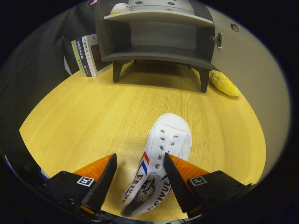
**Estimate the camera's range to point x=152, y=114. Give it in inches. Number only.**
9.6

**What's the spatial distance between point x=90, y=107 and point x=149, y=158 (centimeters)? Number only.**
23.1

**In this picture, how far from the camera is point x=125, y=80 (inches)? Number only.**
13.4

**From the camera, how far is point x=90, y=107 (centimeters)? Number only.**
26.0

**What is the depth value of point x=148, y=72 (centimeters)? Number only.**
37.2

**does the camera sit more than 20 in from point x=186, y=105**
no

